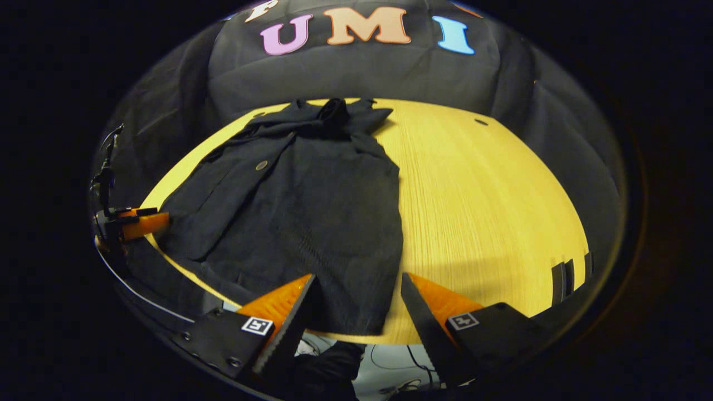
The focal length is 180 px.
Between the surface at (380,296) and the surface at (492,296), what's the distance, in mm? 104 millimeters
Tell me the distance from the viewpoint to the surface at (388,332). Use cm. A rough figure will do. 11 centimeters
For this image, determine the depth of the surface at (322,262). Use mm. 143 millimeters
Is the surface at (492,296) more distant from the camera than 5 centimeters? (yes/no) yes
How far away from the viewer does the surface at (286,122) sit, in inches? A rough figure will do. 12 inches
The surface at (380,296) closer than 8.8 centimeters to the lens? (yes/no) no
